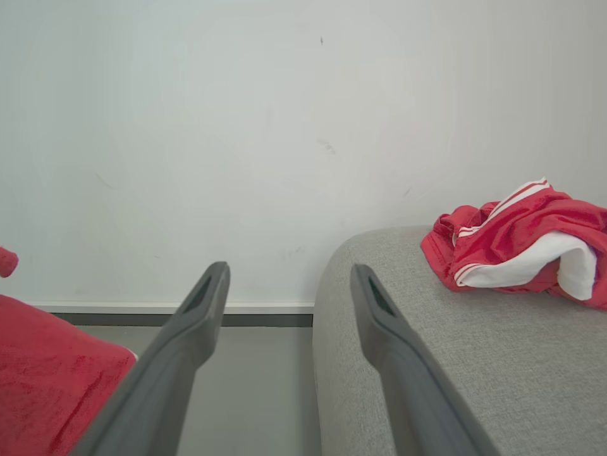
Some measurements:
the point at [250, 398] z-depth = 22.3 inches
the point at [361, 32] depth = 19.3 inches
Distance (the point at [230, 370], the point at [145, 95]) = 21.2 inches
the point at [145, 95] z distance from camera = 20.1 inches
